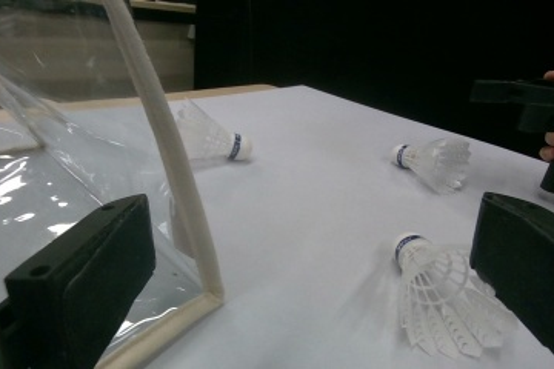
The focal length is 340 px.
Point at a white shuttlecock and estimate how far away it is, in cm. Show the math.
Pixel: (437, 160)
Edge pixels: (431, 142), (431, 186)
Apparent span = 186 - 142 = 44 px
True span ~ 4.7 cm
Distance from the camera = focal length * true span / apparent span = 340 * 4.7 / 44 = 36.3 cm
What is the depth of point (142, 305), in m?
0.176
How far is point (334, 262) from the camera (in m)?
0.231
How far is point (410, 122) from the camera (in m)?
0.578
